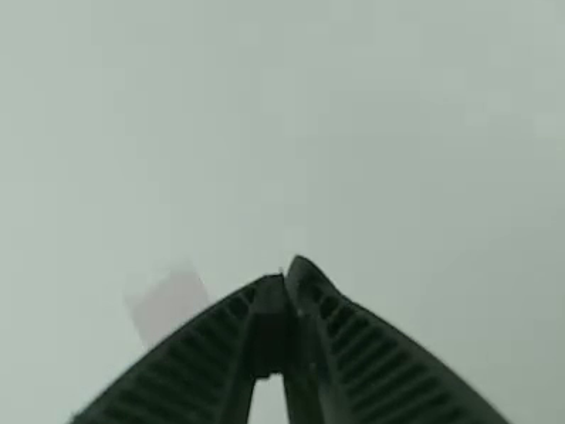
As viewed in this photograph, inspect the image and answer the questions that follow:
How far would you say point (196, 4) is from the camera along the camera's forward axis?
52.1 centimetres

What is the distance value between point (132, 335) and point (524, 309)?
36.5 cm

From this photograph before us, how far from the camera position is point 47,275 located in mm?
486

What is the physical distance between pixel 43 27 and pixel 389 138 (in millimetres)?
299

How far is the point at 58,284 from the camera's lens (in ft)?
1.60

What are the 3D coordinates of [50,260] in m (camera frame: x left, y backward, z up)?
(0.170, -0.487, -0.035)

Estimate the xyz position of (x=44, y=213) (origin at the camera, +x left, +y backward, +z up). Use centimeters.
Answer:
(17.4, -48.6, -0.1)

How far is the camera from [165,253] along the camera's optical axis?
511 mm

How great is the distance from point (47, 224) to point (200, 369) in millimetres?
416

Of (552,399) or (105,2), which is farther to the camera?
(552,399)

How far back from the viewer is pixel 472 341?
591 millimetres

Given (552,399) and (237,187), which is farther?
(552,399)

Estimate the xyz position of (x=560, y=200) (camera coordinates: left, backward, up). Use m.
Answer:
(-0.282, -0.636, 0.011)

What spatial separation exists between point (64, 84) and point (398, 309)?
333 millimetres

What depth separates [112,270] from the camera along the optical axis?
0.50m

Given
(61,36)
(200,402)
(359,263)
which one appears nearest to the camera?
(200,402)

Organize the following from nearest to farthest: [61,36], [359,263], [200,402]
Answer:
[200,402], [61,36], [359,263]

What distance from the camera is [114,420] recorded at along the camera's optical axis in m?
0.09

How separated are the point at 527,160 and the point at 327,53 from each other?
234 mm

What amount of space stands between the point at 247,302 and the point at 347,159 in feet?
1.48

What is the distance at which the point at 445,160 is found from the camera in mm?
595

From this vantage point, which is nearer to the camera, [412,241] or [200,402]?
[200,402]

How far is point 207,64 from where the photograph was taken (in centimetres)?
52.6
